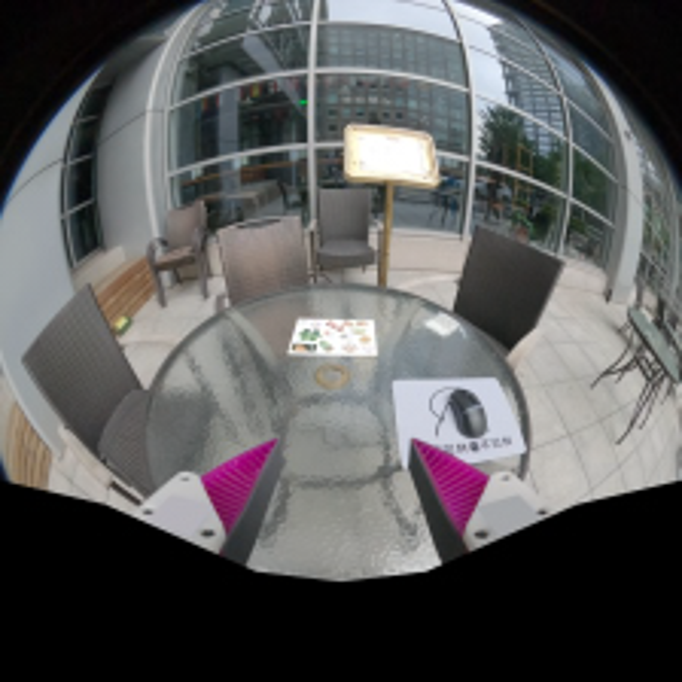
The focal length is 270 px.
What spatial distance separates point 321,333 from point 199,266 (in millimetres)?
2202

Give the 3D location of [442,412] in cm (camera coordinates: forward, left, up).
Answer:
(49.2, -20.2, -14.5)

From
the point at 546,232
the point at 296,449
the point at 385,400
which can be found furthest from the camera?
the point at 546,232

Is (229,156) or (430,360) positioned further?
(229,156)

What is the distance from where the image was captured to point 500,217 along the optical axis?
2.635m

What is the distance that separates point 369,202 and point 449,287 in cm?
121.2

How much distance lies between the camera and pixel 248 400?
522 millimetres

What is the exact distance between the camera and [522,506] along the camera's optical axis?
0.065m

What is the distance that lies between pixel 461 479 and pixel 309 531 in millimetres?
327

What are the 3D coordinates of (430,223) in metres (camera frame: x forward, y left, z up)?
(2.868, -1.073, 1.400)

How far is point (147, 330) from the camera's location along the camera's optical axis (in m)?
2.070

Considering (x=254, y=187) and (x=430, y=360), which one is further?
(x=254, y=187)

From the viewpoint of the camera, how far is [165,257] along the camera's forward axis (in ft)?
7.535

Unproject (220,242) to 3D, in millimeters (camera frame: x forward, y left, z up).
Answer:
(1282, 661, 537)

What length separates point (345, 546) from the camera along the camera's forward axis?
299 millimetres

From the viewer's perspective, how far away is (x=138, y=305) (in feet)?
7.863

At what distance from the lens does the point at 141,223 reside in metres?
2.198

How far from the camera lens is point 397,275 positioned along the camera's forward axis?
9.297 feet

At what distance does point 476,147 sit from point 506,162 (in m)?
0.492

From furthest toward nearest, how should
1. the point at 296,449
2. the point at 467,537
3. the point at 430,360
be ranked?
the point at 430,360
the point at 296,449
the point at 467,537

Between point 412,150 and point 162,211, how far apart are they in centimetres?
290.0

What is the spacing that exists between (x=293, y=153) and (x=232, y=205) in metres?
0.954

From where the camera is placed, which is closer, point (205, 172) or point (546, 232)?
point (205, 172)
